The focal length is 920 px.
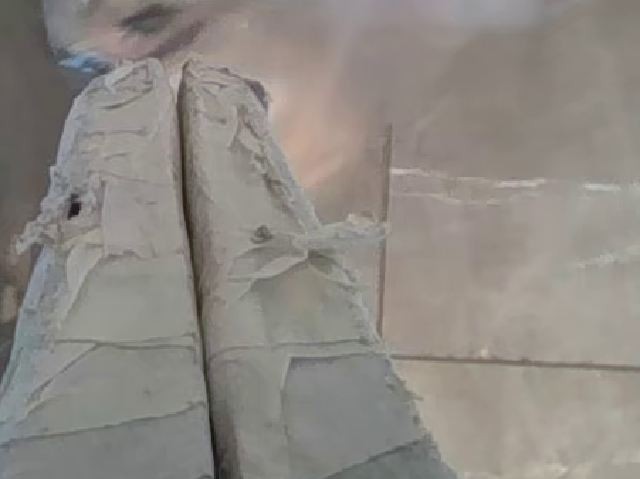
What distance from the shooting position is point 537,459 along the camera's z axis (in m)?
0.770

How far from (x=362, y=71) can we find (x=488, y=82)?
9.5 centimetres

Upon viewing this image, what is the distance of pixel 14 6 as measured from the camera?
0.679m

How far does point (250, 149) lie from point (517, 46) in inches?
18.10

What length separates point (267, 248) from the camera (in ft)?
0.958

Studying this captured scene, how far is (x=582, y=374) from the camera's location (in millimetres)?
770

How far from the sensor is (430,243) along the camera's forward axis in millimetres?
744

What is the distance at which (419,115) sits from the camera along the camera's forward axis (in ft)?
2.410

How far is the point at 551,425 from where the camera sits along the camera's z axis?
769 millimetres

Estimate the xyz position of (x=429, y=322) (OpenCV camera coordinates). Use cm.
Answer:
(7.7, 6.1, 74.9)

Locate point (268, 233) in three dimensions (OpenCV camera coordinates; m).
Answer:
(-0.017, -0.002, 0.300)

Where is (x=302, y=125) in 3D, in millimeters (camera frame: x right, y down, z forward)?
(-15, -88, 721)

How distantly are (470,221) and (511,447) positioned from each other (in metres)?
0.173

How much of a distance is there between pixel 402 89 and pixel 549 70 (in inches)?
4.36

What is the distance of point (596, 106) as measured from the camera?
755 mm

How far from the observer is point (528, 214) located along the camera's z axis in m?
0.753
